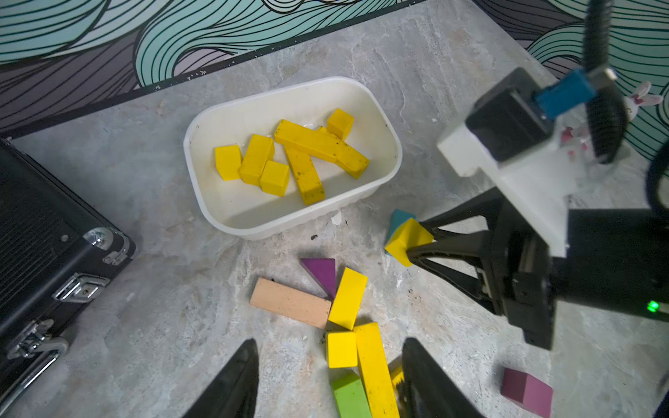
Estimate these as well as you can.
Query: Sweeping upward from the bottom border of the picture, would the yellow bar near [375, 365] be reached after the tan bar near [289, 302]?
Result: no
Query: Would a small rightward step of the gripper, as seen by the wrist camera, shrink its side-to-side gap to the tan bar near [289, 302]?
Result: no
